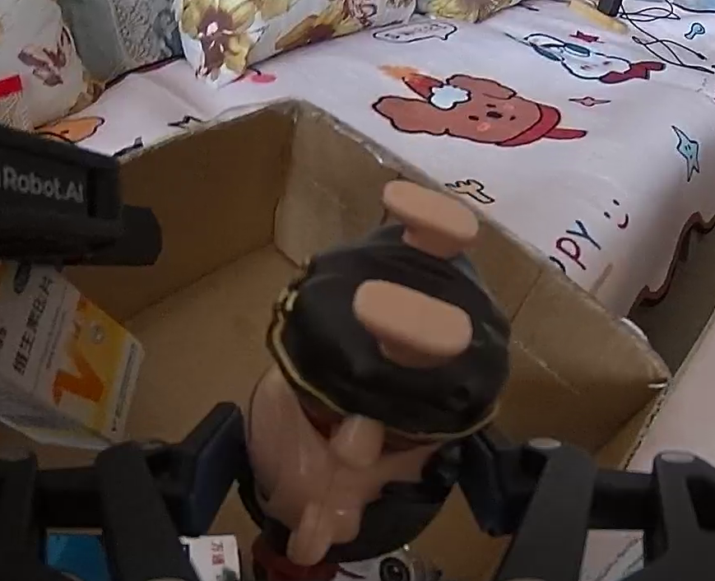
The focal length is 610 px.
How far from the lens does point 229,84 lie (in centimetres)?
78.9

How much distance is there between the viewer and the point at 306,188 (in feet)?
0.99

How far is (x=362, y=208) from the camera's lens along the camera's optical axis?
28.1cm

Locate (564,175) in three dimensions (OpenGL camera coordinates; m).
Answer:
(0.223, 0.123, -0.631)

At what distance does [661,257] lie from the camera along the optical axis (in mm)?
672

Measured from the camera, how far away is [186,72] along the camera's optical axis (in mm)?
816

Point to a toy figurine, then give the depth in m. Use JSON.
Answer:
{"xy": [393, 337], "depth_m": 0.092}

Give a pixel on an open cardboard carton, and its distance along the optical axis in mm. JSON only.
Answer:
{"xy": [552, 280], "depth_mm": 229}

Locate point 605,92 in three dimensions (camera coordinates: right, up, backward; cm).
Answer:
(40.0, 31.5, -89.5)

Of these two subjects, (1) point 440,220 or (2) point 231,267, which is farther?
(2) point 231,267

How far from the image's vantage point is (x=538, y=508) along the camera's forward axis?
73 mm

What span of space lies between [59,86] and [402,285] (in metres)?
0.70

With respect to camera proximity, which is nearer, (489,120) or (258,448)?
(258,448)

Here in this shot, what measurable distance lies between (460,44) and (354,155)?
2.759ft

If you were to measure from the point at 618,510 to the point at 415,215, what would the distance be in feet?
0.20

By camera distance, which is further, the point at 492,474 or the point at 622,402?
the point at 622,402

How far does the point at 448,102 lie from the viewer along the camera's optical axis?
0.82 meters

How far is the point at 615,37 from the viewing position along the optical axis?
3.879ft

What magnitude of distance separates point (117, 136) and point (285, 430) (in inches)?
24.23
